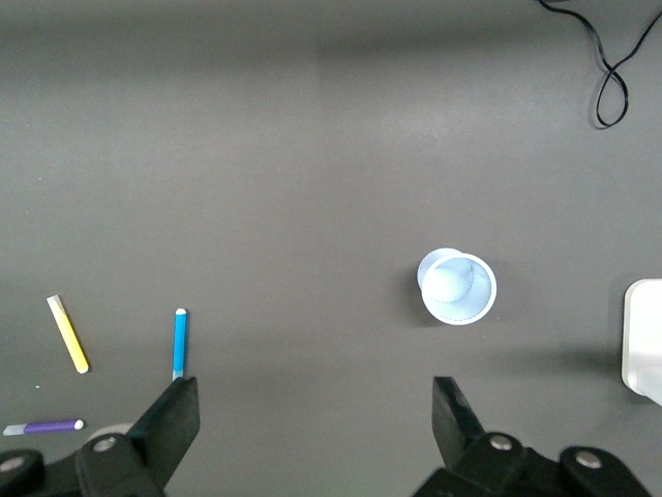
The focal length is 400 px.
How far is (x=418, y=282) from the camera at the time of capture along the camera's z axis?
1.879 feet

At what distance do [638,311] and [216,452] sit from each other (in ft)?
2.195

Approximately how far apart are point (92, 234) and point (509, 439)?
2.191 feet

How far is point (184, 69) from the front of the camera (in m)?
0.576

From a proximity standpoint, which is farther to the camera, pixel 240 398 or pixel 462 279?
pixel 240 398

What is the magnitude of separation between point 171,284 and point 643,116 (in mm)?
713

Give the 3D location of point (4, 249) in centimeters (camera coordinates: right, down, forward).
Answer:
(-52.5, -0.2, 63.2)

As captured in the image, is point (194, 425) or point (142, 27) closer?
point (194, 425)

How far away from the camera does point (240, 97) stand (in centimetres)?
57.5

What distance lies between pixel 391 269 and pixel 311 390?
0.226 metres

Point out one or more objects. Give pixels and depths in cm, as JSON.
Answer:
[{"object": "blue cup", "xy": [457, 288], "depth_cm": 57.6}, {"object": "blue marker", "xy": [180, 342], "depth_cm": 61.9}]

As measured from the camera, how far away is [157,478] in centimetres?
11.7

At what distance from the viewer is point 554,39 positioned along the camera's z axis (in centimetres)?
53.2

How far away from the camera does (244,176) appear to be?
0.588 meters

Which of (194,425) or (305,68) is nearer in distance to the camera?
(194,425)

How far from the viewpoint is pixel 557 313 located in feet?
1.888

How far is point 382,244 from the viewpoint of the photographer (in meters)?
0.584

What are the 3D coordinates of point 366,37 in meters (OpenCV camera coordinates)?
(0.046, -0.294, 0.551)
